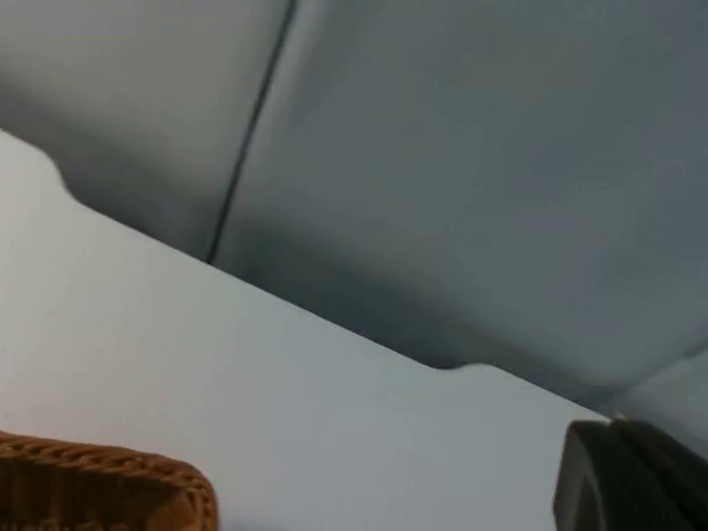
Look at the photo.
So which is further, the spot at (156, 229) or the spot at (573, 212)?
The spot at (156, 229)
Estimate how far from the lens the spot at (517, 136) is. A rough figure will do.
49 cm
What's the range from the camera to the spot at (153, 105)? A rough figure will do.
57 cm
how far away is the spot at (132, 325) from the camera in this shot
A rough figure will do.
53 cm
